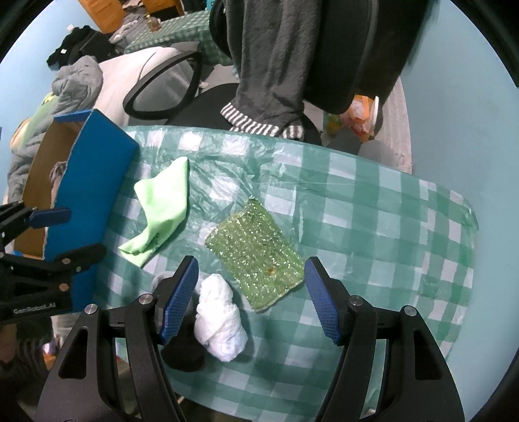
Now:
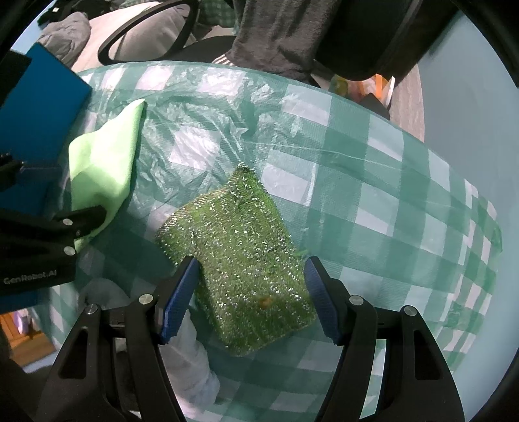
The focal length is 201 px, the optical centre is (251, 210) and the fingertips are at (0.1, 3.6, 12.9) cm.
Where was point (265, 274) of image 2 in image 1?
[269, 254]
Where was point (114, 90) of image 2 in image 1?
[160, 148]
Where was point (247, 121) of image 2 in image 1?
[253, 170]
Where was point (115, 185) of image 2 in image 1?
[176, 213]
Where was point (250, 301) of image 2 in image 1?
[263, 271]
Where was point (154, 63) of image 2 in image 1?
[187, 129]
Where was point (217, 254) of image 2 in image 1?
[242, 246]
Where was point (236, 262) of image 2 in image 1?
[254, 249]
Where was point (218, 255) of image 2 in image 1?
[242, 247]
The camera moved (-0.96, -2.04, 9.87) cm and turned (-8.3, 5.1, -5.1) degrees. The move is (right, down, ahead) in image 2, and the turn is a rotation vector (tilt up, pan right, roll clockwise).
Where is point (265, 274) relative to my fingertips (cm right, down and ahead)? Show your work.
In image 1: (269, 254)
Lens distortion: small
With the camera's turn undone = (269, 254) rotated by (8.3, -5.1, 5.1) degrees = (248, 225)
Disparity in y = 225 − 274 = -49 px
Pixels from centre = 225 − 210 = 15 px
Depth = (focal length × move down − pixels from centre × move ahead) / disparity = (201 × (-2.04) − 15 × 9.87) / (-49) = (-410.04 − 148.05) / (-49) = -558.09 / (-49) = 11.4 cm
Right of the camera ≈ 0.8 cm
Down from the camera ≈ 3.8 cm
From the fingertips = (right, down, depth) − fingertips = (0.8, 3.8, 11.4) − (0.1, 3.6, 12.9) = (0.7, 0.2, -1.5) cm
Is that point where the fingertips would close? yes
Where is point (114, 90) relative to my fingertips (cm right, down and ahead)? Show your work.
In image 1: (160, 148)
Lens distortion: too large to triangulate
Depth ≈ 14.1 cm
Right of the camera ≈ -13.9 cm
Down from the camera ≈ -12.2 cm
From the fingertips = (right, down, depth) − fingertips = (-13.9, -12.2, 14.1) − (0.1, 3.6, 12.9) = (-14.0, -15.8, 1.2) cm
Is that point where the fingertips would close? no
